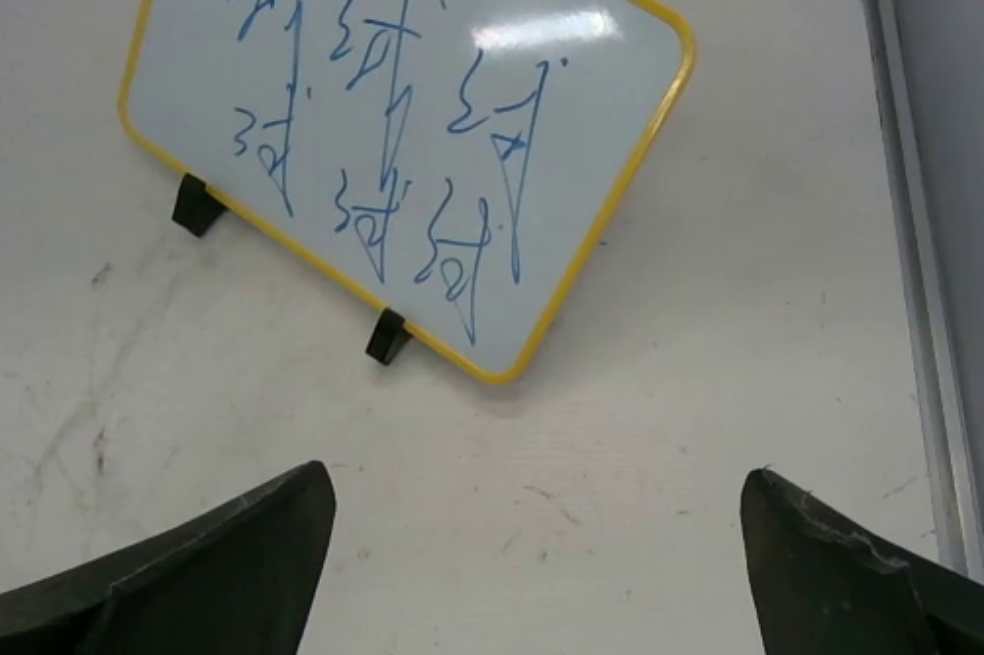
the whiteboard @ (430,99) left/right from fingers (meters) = left by 0.066
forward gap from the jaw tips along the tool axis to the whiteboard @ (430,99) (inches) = 11.3
